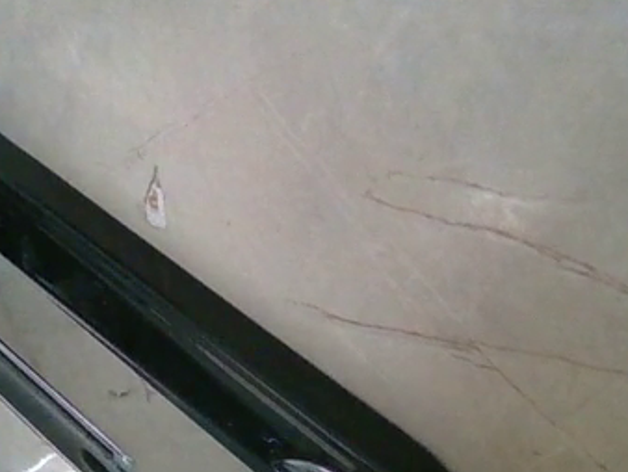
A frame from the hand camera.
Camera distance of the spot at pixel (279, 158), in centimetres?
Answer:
9.1 cm.
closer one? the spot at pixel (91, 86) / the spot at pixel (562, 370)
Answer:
The spot at pixel (562, 370).
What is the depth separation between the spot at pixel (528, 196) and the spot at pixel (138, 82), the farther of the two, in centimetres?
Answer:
3.6 cm.
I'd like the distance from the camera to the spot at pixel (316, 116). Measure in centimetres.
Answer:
8.4 cm.
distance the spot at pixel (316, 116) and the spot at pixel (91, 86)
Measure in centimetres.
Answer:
4.7 cm.
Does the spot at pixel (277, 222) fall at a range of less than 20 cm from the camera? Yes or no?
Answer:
Yes.
